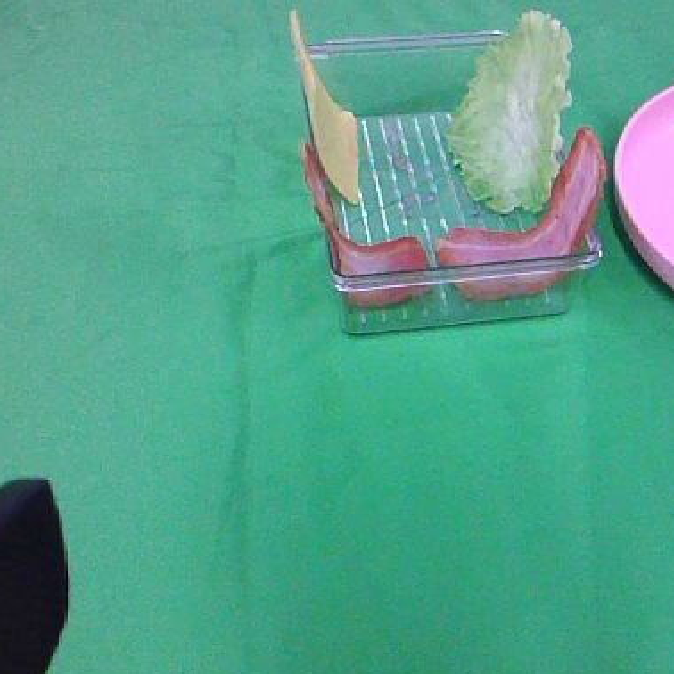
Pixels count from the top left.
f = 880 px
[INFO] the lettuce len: 4.3 inches
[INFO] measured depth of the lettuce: 19.4 inches
